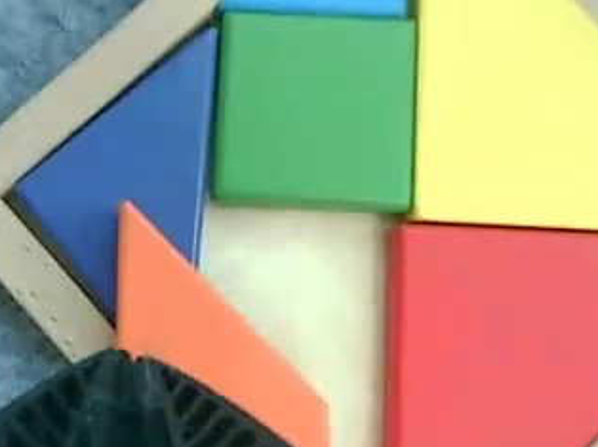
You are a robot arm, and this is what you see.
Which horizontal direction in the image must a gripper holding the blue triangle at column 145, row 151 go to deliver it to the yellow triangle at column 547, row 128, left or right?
right
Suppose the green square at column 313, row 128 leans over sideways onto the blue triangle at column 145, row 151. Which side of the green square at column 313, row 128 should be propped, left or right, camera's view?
left
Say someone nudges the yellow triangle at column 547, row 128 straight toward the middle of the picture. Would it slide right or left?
left
